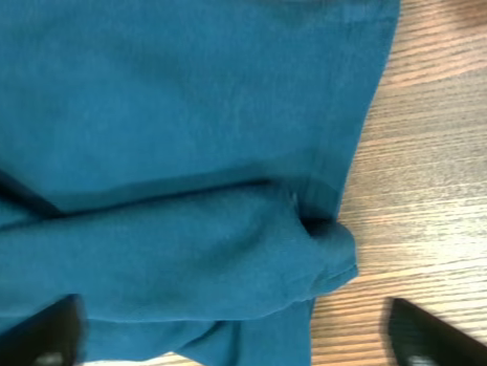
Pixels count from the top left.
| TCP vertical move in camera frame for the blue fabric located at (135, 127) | up |
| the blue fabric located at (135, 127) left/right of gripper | left |
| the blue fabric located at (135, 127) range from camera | 20 cm |
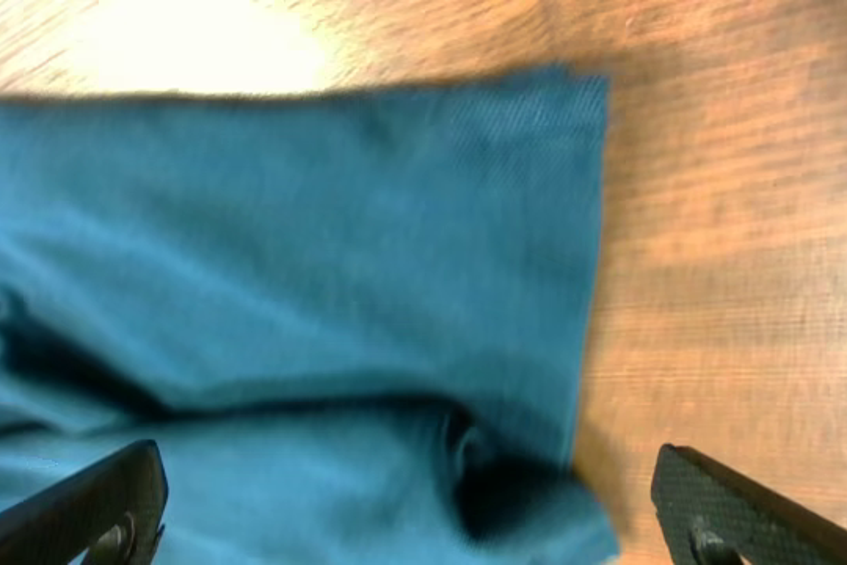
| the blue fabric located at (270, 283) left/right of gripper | left |
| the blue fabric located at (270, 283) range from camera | 17 cm |
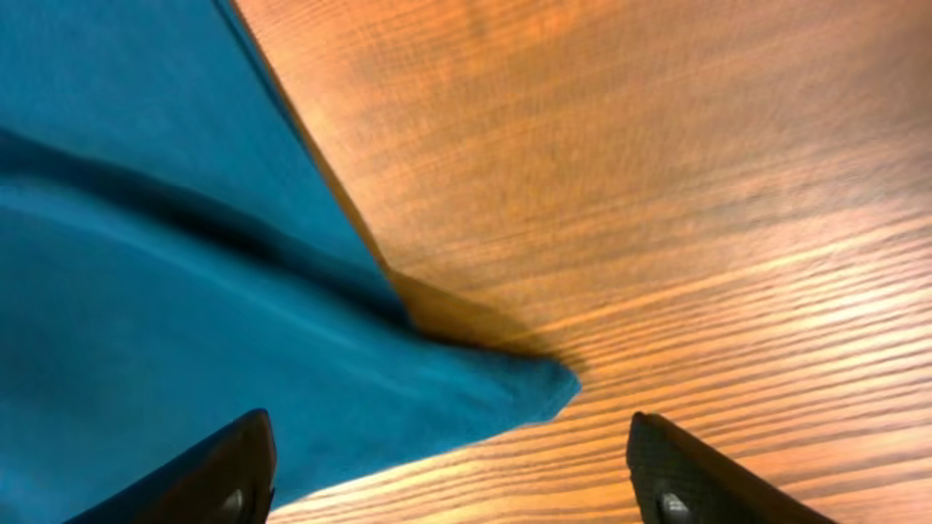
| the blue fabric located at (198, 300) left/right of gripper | left |
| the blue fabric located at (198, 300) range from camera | 25 cm |
